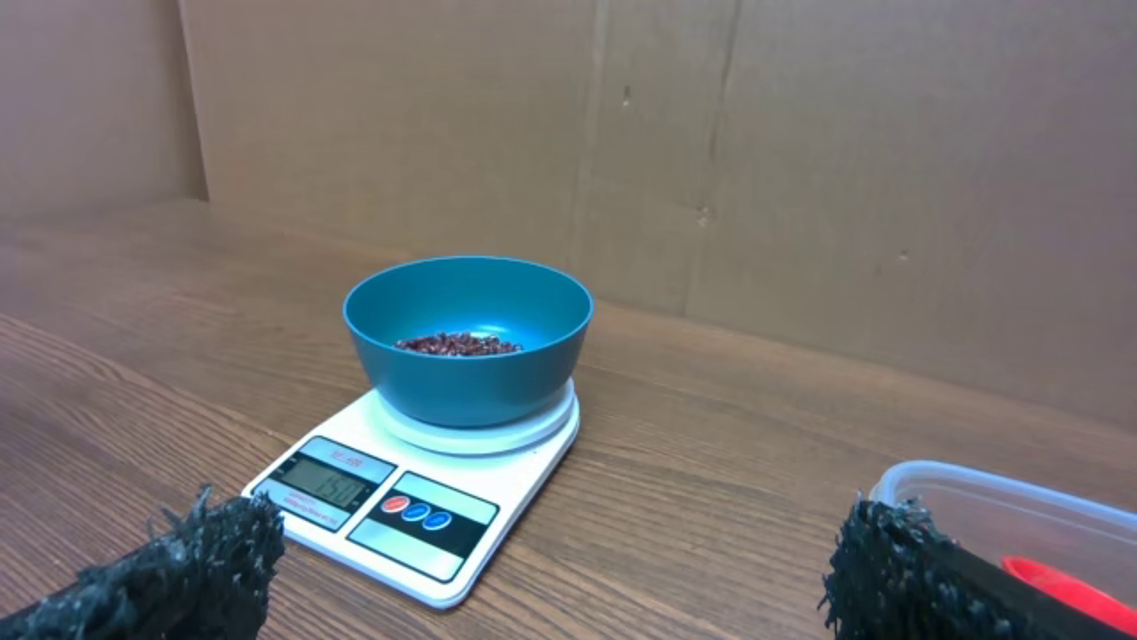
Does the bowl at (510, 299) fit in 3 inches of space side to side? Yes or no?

No.

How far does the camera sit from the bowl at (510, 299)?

47.1 centimeters.

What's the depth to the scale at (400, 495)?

33.7 centimeters.

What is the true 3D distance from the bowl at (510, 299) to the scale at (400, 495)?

18.7 centimeters.

